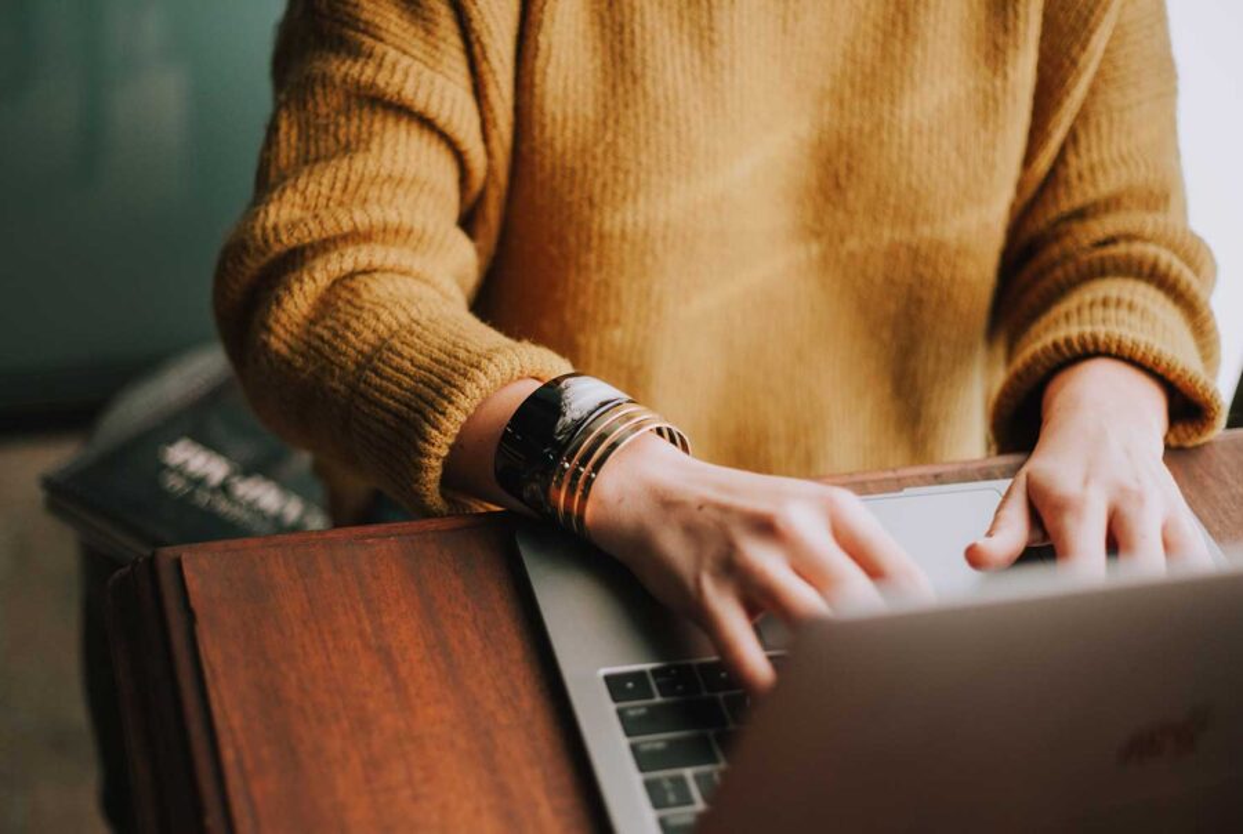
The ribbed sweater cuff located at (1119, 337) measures 9.5 centimeters across.
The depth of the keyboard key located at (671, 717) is 58.9 centimeters.
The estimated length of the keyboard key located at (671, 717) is 3.7 centimeters.
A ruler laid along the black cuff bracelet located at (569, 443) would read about 6.0 centimeters.
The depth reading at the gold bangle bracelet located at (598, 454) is 65.9 centimeters.
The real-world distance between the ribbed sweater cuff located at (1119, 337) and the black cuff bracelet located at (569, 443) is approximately 26.6 centimeters.
